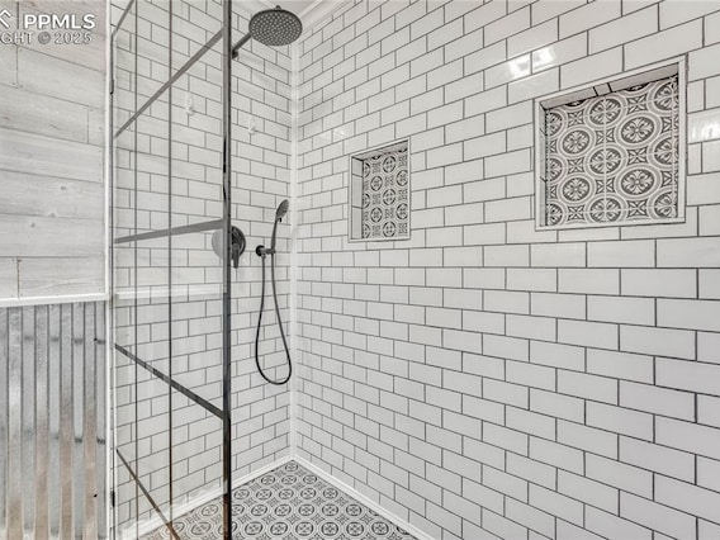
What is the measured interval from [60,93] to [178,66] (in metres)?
0.66

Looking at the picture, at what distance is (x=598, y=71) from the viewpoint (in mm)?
1355

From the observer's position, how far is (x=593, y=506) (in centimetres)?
138

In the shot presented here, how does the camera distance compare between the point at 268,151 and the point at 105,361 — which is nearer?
the point at 105,361

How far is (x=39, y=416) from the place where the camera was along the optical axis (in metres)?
1.46

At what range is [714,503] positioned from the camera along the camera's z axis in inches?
46.2

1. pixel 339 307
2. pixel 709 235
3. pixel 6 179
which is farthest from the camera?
pixel 339 307

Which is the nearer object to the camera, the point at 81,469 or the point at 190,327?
the point at 190,327

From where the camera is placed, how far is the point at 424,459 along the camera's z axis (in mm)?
1857

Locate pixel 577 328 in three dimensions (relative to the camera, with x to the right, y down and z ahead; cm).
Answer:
(81, 22, 141)

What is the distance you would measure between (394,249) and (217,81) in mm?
1152

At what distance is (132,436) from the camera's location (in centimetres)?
159

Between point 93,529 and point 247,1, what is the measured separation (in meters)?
2.95

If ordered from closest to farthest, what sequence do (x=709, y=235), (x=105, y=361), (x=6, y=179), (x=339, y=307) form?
(x=709, y=235), (x=6, y=179), (x=105, y=361), (x=339, y=307)

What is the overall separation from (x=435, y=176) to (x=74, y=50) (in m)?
1.74

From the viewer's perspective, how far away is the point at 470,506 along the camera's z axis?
1695mm

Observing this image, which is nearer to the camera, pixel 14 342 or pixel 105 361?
pixel 14 342

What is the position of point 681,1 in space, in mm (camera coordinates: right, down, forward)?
(1007, -843, 1205)

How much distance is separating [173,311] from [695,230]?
70.8 inches

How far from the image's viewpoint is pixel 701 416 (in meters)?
1.19

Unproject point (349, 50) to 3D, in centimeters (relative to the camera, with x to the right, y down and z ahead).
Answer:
(-7, -131, 219)

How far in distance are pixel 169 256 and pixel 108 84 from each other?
3.20ft

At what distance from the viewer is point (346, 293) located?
7.25 ft
